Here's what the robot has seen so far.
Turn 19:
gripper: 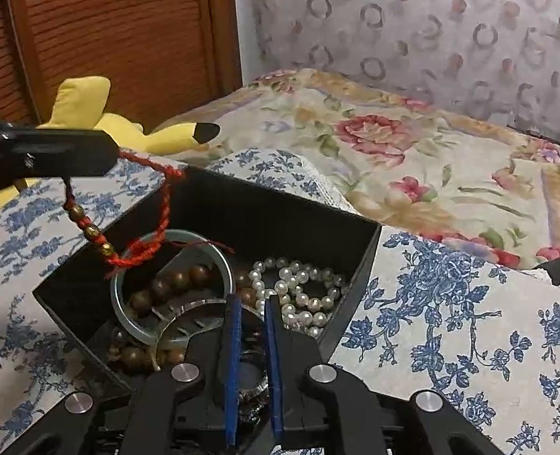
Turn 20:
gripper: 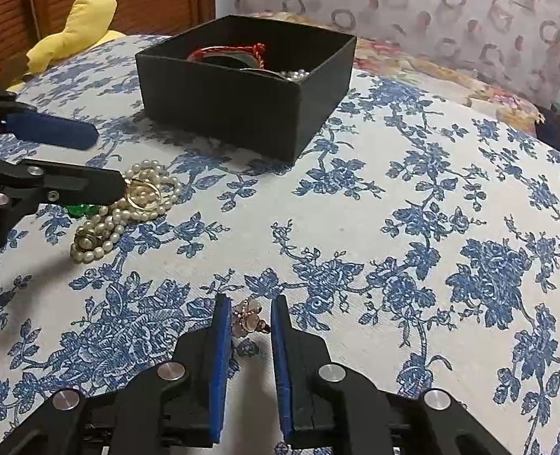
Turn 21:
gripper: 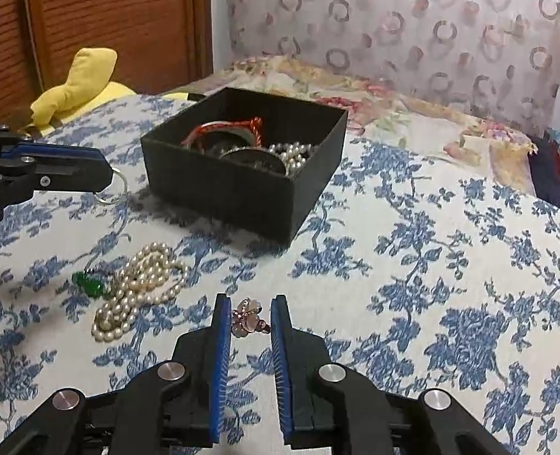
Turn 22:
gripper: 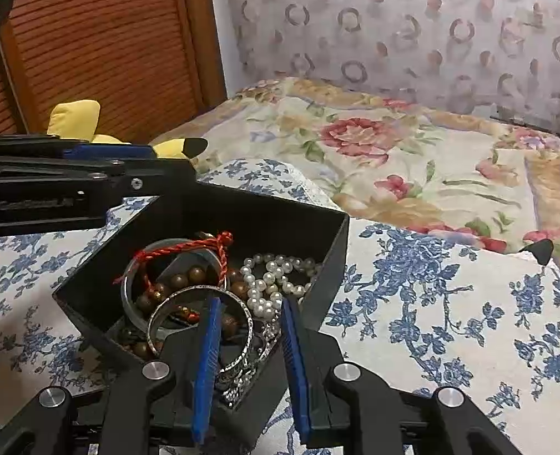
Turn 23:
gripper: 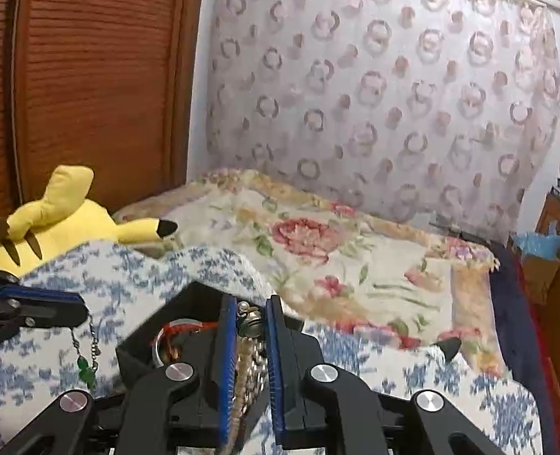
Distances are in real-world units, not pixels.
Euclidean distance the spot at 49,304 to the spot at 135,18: 117 cm
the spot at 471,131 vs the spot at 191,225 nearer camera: The spot at 191,225
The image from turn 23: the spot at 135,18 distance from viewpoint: 96 cm
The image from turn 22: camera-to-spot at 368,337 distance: 19 cm
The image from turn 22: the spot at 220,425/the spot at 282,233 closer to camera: The spot at 220,425
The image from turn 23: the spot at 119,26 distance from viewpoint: 90 cm
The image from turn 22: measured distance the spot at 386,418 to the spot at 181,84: 133 cm
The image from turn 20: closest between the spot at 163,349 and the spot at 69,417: The spot at 69,417
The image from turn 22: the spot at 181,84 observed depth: 119 cm
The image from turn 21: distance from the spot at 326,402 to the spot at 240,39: 246 cm
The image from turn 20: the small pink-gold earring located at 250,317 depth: 12 cm
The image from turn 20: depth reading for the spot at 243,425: 11 cm
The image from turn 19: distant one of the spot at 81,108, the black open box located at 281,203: The spot at 81,108
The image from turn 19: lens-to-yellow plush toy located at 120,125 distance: 62 cm
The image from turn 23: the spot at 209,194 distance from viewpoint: 134 cm
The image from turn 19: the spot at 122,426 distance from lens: 6 cm
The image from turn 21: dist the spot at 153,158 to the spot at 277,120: 13 cm
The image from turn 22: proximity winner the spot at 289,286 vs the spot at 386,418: The spot at 386,418
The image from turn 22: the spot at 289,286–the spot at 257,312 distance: 3 cm
